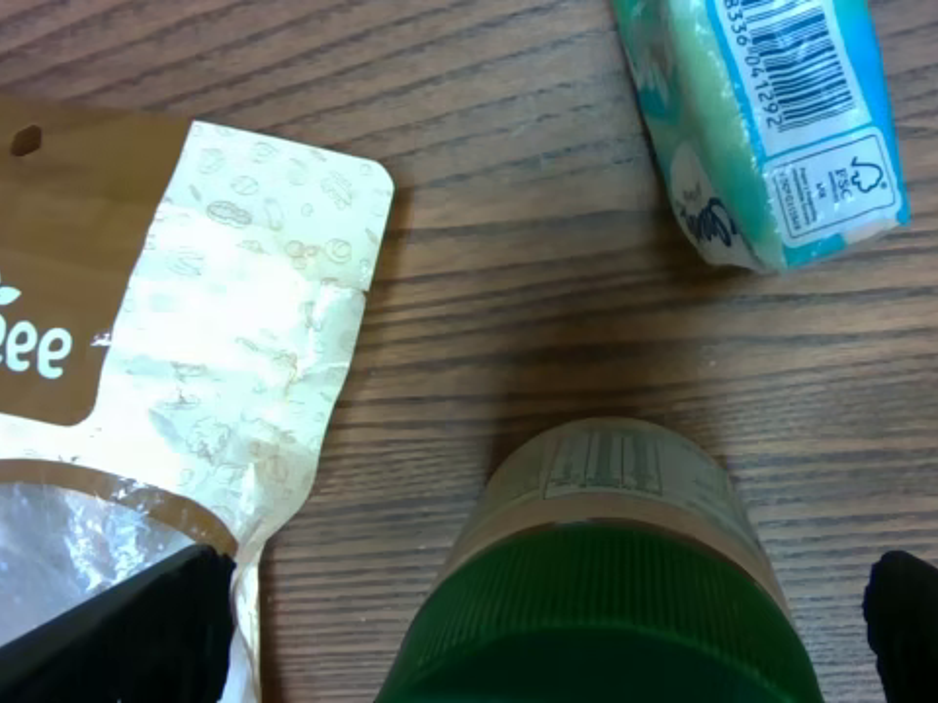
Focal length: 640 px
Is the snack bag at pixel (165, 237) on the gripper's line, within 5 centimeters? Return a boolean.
false
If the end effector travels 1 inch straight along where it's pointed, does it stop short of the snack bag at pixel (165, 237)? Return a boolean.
true
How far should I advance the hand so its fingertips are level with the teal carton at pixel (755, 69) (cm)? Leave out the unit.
2.7
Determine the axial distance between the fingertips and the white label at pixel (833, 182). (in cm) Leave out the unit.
2.0
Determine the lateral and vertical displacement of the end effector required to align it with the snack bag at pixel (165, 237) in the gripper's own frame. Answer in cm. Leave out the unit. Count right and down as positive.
-8.2, -3.8
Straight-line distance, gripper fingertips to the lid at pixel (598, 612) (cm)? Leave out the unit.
2.0
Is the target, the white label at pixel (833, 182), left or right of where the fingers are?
right
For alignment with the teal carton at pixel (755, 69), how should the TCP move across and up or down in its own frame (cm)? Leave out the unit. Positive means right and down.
2.7, -7.0
